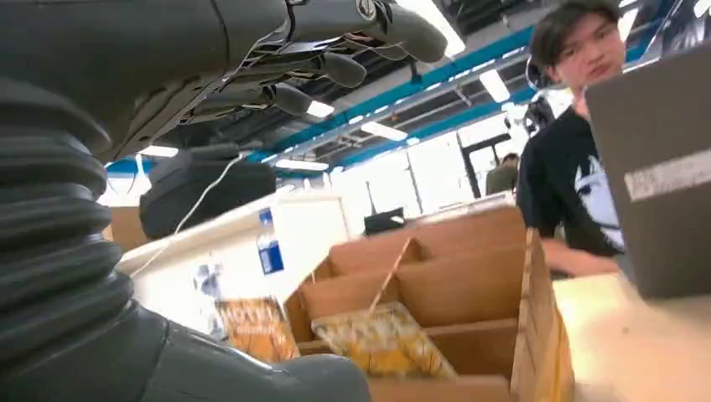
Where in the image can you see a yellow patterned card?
[381, 339]

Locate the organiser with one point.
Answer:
[437,286]

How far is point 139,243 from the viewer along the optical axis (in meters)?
0.878

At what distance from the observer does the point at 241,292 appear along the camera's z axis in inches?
33.84

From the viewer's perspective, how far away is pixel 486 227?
31.0cm

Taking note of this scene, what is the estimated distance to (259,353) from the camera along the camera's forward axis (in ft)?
0.728

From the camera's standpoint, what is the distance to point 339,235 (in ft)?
2.325
